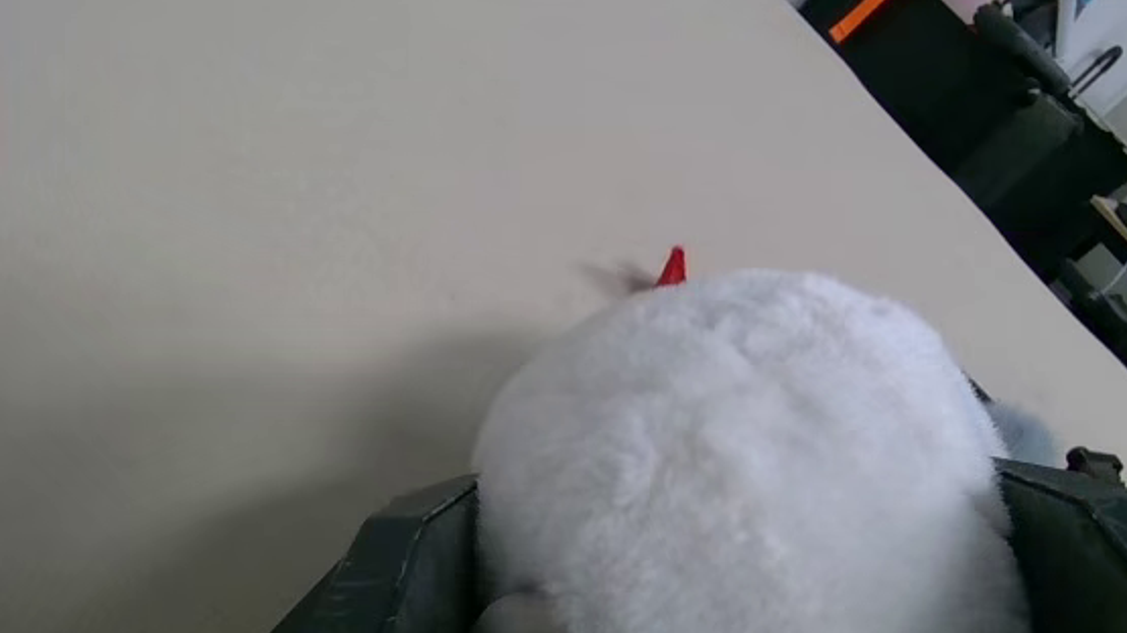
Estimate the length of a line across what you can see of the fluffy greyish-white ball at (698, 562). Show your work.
Real size ≈ 5.8 cm
Edges: (483, 560), (1015, 565)
Apparent size = sqrt((1015 - 483)^2 + (565 - 560)^2) = 532 px
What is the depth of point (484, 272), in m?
0.165
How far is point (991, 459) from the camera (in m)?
0.101
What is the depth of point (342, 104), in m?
0.168
